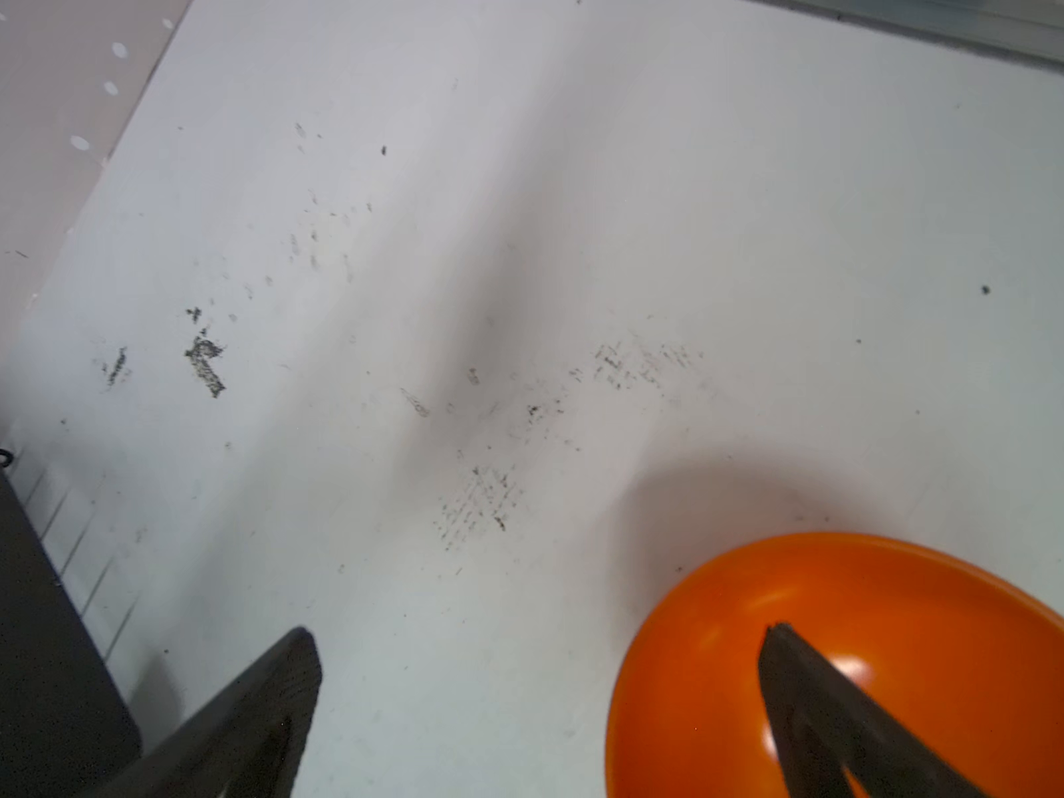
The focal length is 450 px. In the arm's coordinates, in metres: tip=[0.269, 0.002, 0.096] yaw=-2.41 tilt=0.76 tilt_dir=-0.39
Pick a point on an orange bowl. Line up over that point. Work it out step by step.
Orange bowl: at (951, 613)
Going straight down, the gripper lands at: (619, 576)
Error right in the picture ≈ 0.087 m
Error up in the picture ≈ 0.004 m
Picture right, in the arm's axes = (cos(yaw), sin(yaw)) = (cos(-2.41), sin(-2.41)) = (-0.744, -0.668)
Picture up, in the arm's axes = (-sin(yaw), cos(yaw)) = (0.668, -0.744)
Move = error right × picture right + error up × picture up = 0.087 × (-0.744, -0.668) + 0.004 × (0.668, -0.744) = (-0.062, -0.061) m
Goal = tip + move = (0.269, 0.002) + (-0.062, -0.061) = (0.207, -0.059) m
Length of the move = √((-0.062)² + (-0.061)²) = 0.087 m
Lined up before the move (within 0.02 m)? 0.087 ≥ 0.02, so no
